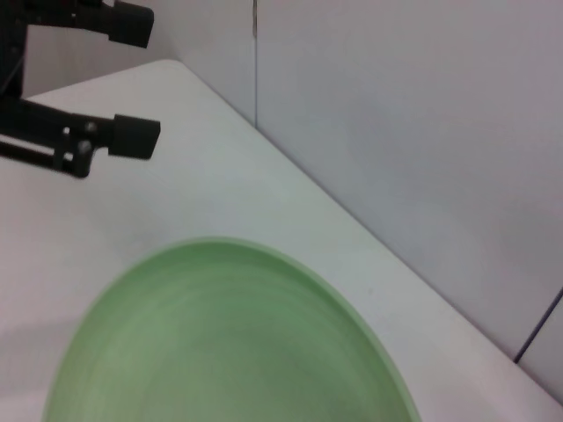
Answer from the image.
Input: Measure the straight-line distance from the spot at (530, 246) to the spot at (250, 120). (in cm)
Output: 38.5 cm
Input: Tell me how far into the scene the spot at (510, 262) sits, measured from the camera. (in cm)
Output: 42.1 cm
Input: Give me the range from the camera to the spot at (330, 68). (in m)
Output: 0.500 m
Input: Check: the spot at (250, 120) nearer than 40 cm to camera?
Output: no
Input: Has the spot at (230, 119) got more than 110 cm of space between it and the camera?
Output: no
